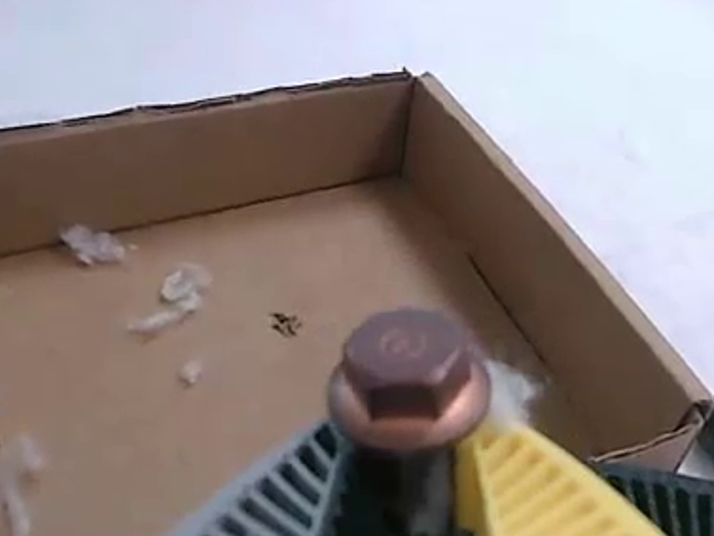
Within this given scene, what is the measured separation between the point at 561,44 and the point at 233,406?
304 mm

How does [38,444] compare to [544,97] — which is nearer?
[38,444]

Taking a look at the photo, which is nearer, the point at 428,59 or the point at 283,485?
the point at 283,485

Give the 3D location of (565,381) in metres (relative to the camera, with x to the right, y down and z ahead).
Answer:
(0.076, 0.042, 0.308)

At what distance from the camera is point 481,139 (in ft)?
1.104

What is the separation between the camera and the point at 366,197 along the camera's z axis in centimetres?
38.8

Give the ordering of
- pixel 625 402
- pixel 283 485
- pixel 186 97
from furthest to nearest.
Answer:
pixel 186 97
pixel 625 402
pixel 283 485

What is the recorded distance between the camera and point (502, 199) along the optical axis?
324 millimetres

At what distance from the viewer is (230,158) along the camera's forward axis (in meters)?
0.366

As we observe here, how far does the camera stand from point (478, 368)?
12.1 cm

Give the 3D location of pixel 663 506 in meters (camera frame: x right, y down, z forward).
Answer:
(0.047, 0.037, 0.129)

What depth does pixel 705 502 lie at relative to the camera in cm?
12.7

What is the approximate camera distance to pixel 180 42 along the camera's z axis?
0.480m

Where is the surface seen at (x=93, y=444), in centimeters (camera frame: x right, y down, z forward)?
(-8.8, 5.9, 30.0)

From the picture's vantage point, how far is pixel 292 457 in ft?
0.383

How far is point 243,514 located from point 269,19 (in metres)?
0.436

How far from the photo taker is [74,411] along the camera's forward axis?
1.013 ft

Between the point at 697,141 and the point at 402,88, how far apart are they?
16.8cm

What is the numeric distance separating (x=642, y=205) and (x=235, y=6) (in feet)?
0.883

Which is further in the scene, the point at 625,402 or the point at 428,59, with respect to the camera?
the point at 428,59

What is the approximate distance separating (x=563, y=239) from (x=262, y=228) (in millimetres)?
138

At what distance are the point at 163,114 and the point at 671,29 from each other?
12.74 inches

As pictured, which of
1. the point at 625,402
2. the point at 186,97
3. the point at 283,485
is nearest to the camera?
the point at 283,485
